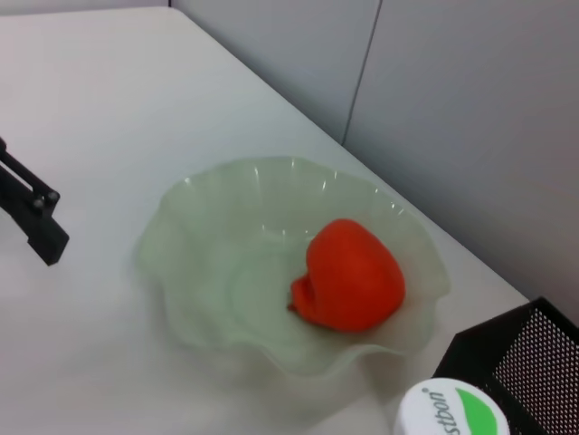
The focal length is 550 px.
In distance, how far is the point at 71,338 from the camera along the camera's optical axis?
0.366m

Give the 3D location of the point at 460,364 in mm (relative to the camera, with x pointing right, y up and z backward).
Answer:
(83, -74, -279)

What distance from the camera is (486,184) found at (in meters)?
0.513

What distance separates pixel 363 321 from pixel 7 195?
23.0 centimetres

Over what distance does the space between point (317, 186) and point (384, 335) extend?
148 millimetres

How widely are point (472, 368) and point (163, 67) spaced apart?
0.549 metres

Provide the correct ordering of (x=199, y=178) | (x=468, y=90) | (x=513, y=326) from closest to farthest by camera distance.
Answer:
(x=513, y=326) → (x=199, y=178) → (x=468, y=90)

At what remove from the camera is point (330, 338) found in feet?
1.311

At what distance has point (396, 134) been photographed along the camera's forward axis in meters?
0.581

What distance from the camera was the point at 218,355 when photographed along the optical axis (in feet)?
1.231

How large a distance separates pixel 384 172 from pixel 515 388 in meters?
0.314

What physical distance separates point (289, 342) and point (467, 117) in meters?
0.269

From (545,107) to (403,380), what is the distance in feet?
0.811

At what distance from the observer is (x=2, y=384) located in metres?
0.332

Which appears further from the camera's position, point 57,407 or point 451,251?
point 451,251

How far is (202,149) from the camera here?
56.2 centimetres

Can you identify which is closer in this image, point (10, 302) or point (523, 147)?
point (10, 302)

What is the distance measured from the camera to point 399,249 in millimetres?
432

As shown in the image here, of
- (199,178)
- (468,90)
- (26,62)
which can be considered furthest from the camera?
(26,62)

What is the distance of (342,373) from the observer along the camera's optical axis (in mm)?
382

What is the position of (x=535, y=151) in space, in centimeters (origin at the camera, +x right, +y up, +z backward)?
(20.2, 5.7, -46.6)

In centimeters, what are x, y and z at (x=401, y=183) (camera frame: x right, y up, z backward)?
(11.5, 3.8, -59.6)

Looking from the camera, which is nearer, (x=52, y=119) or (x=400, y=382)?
(x=400, y=382)
